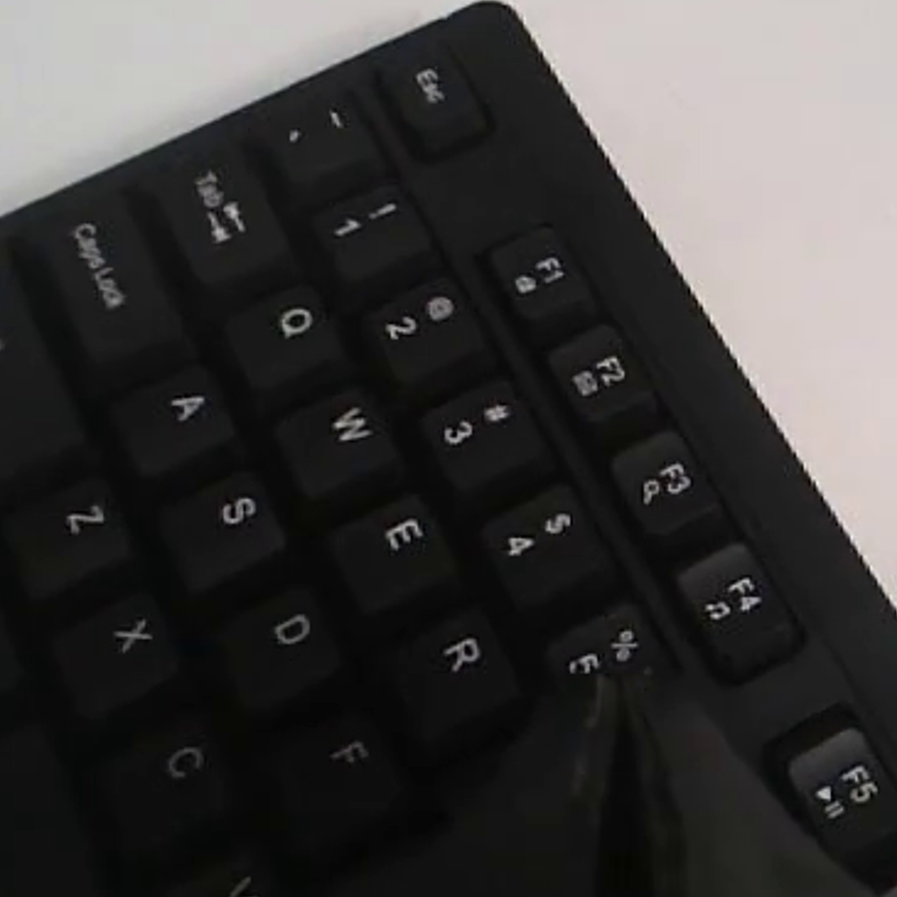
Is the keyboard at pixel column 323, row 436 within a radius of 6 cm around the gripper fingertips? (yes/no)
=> No
